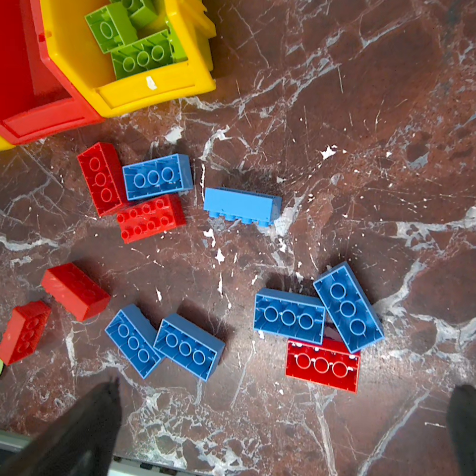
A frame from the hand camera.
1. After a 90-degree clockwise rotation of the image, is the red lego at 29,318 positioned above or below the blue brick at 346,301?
above
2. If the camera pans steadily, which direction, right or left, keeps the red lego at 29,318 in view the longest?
left
